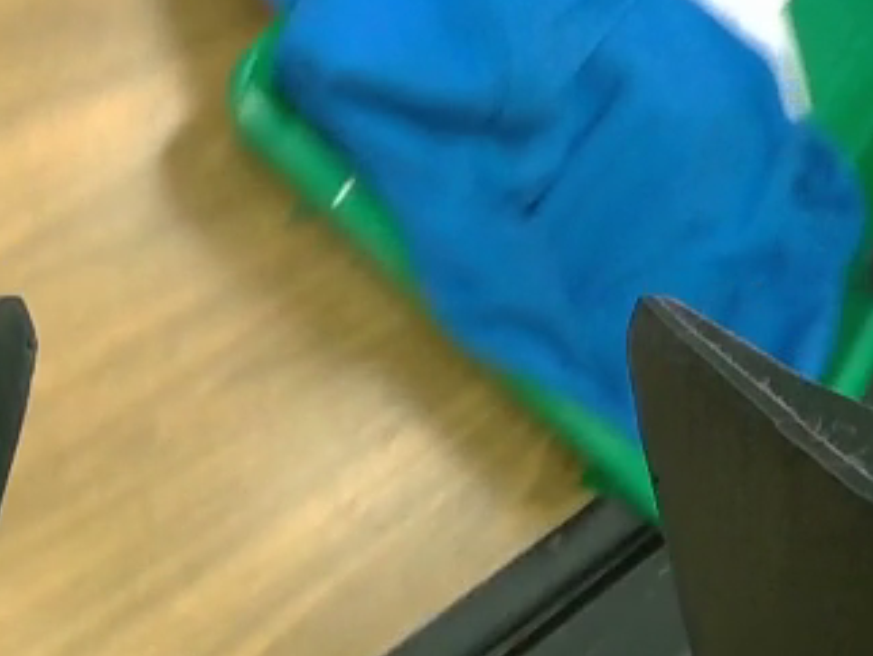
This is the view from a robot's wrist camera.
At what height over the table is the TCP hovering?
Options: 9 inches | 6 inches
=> 9 inches
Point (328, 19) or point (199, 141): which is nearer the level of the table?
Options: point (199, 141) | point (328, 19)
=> point (199, 141)
